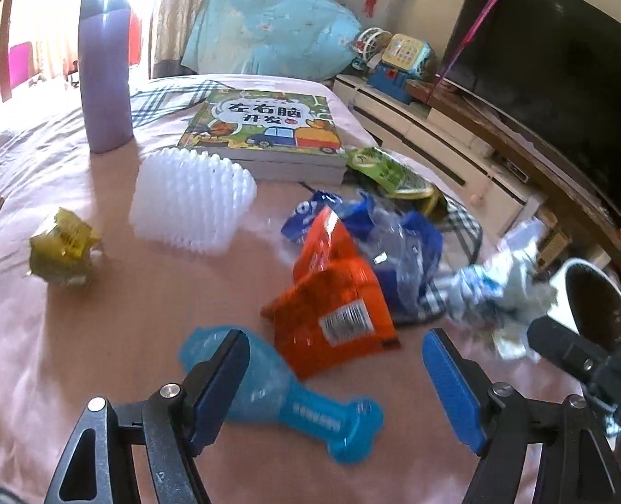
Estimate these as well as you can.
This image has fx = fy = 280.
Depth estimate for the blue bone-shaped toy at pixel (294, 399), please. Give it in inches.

about 4.8 inches

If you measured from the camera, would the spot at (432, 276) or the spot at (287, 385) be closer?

the spot at (287, 385)

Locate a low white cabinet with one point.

(424, 136)

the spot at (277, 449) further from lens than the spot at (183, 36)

no

